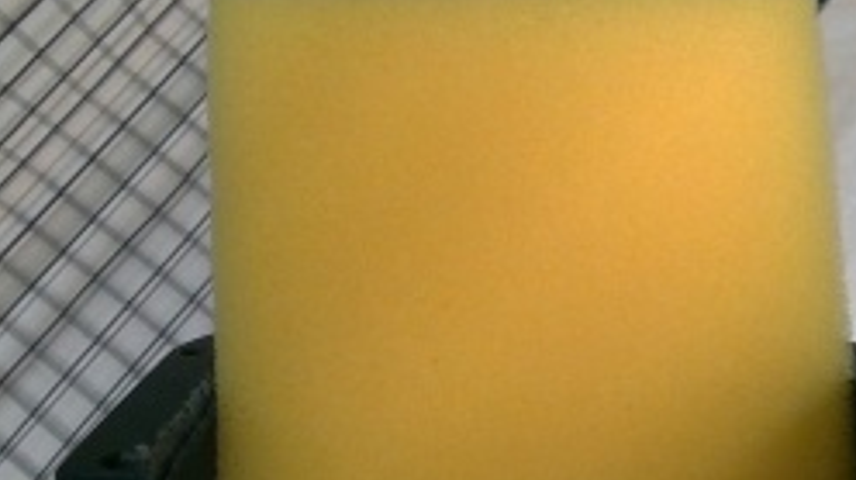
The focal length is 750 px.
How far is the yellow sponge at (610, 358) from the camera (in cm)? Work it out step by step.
Actual size: about 6.6 cm
Edges: (218, 367), (842, 353)
Size in the image = sqrt((842 - 218)^2 + (367 - 353)^2) = 624 px
Distance = focal length * actual size / size in the image = 750 * 6.6 / 624 = 7.9 cm
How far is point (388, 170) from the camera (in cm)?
7.8
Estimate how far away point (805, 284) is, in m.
0.079
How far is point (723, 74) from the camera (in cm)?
7.9
